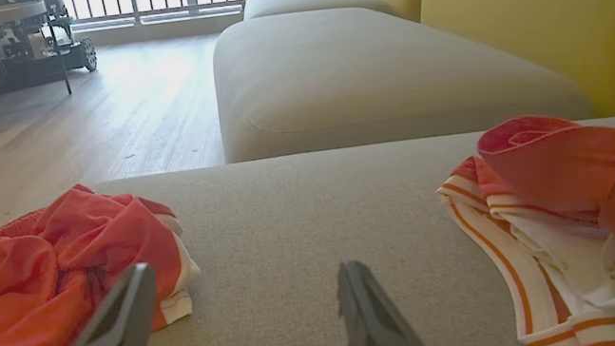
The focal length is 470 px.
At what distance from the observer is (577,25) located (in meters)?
0.899

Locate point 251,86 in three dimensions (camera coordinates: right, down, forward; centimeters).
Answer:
(-10.6, -15.8, 88.4)

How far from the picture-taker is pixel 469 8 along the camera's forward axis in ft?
4.461

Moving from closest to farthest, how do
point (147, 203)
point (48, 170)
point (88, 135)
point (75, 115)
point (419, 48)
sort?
point (147, 203)
point (419, 48)
point (48, 170)
point (88, 135)
point (75, 115)

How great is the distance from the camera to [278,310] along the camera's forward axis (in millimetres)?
274

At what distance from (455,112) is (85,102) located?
2009mm

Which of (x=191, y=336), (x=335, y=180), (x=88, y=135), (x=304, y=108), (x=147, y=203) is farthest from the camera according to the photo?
(x=88, y=135)

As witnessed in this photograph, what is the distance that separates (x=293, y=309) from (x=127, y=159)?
139.8cm

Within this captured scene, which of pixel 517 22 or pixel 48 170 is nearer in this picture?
pixel 517 22

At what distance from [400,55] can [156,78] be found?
1932 mm

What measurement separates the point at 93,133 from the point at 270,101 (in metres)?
1.283

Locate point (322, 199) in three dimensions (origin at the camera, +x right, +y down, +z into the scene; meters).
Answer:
(0.012, 0.022, 0.397)

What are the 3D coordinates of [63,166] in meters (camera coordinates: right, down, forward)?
(-0.827, -0.027, 1.498)

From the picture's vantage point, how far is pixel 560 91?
0.806 meters

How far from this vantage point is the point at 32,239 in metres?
0.281

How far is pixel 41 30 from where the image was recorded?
2.727 metres

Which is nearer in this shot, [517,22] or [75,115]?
[517,22]

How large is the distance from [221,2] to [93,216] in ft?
13.038

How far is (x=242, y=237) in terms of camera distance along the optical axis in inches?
13.73

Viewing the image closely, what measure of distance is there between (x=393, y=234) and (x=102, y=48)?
3858 mm

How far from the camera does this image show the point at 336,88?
793 millimetres

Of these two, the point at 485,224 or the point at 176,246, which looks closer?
the point at 176,246

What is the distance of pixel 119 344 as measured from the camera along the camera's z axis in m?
0.070
